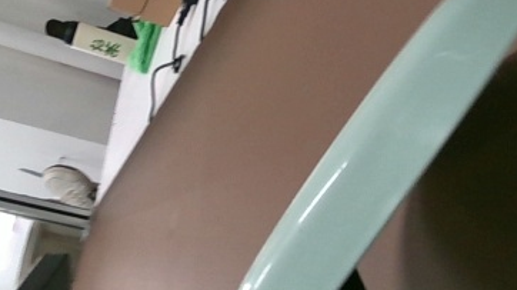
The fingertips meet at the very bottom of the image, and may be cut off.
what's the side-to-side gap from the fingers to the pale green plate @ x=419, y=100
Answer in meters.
0.064 m to the right.
